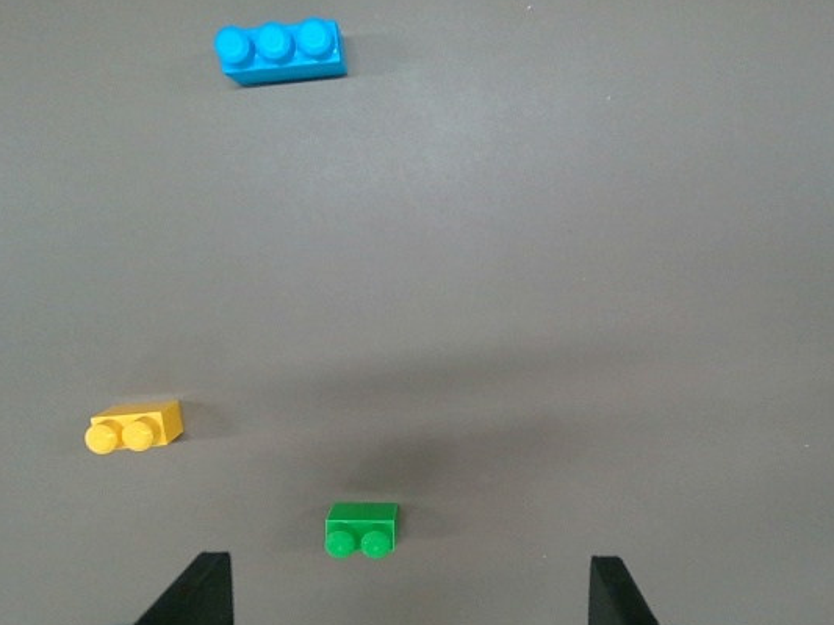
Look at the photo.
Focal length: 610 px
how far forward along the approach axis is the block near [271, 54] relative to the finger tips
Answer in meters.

0.324m

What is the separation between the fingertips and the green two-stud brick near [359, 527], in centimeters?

40.2cm

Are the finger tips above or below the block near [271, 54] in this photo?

Below

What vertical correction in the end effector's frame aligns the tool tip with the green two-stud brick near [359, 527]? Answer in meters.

0.140m down

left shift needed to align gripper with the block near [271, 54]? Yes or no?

Yes

